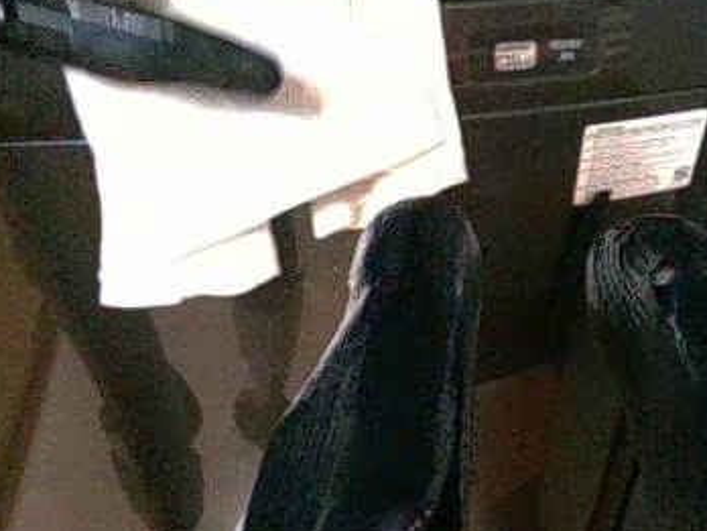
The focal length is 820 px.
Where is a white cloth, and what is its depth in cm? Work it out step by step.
Position in the image: (360, 131)
Opposite edges: (86, 135), (447, 80)
Size in the image = sqrt((447 - 86)**2 + (135 - 80)**2) = 365 px
Actual size ~ 14.8 cm
Depth = focal length * actual size / size in the image = 820 * 14.8 / 365 = 33.2 cm
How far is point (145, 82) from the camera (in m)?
0.271
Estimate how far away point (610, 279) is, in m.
0.091
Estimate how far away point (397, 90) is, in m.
0.333
